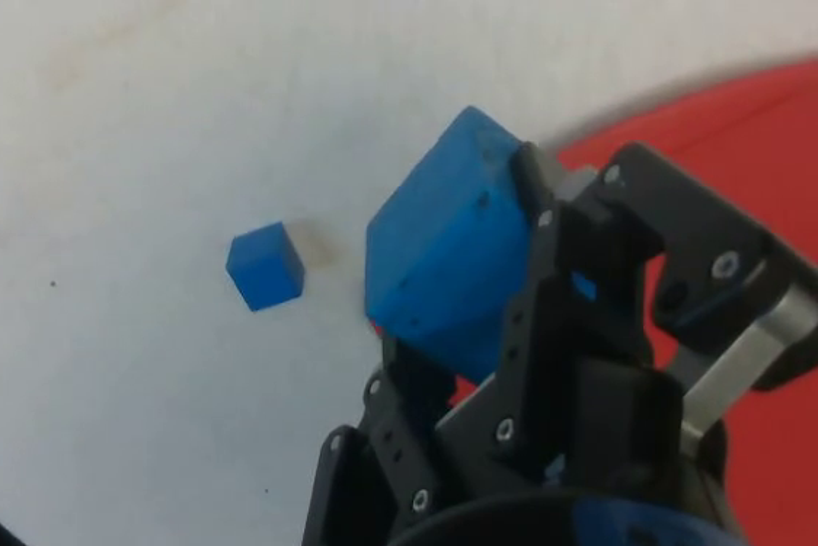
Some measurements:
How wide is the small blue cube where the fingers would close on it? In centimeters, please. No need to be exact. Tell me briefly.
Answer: The width across the small blue cube works out to 3 cm.
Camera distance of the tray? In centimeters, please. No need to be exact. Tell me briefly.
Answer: The tray appears at a camera distance of 41 cm.
